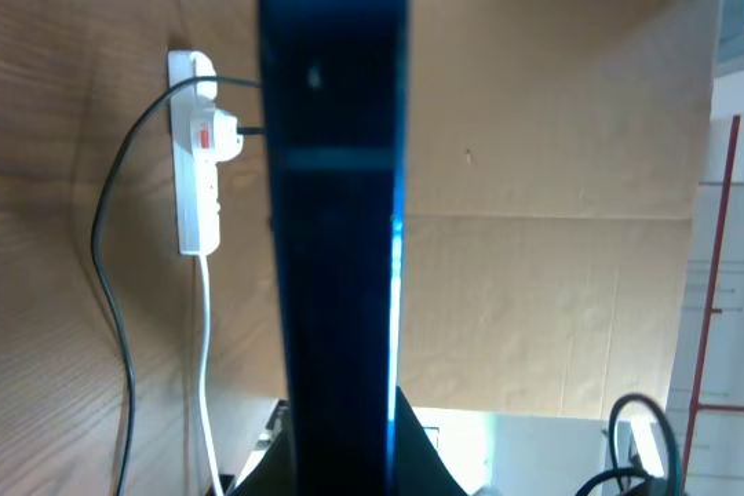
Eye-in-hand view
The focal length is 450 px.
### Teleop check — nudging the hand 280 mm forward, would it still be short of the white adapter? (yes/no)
yes

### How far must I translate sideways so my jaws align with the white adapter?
147 mm to the left

